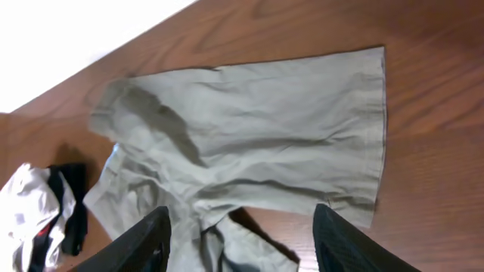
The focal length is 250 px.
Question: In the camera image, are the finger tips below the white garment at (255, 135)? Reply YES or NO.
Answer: YES.

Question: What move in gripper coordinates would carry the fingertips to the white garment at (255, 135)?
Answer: Right 0.024 m; down 0.097 m; forward 0.295 m.

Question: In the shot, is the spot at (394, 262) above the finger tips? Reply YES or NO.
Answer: NO.

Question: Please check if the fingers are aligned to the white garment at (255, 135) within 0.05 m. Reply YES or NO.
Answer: NO.

